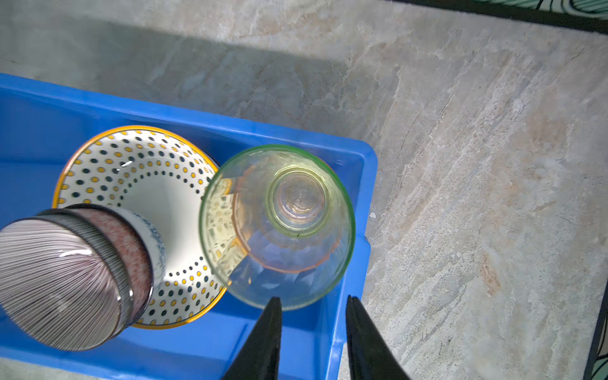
To reach the plates seen at <157, 184>, the hand has to go left.
The bin seen at <98, 108> sits 9.4 inches from the gripper's fingertips.
Along the gripper's pointing direction, the plates seen at <157, 184> lies ahead of the fingertips by 6.3 inches.
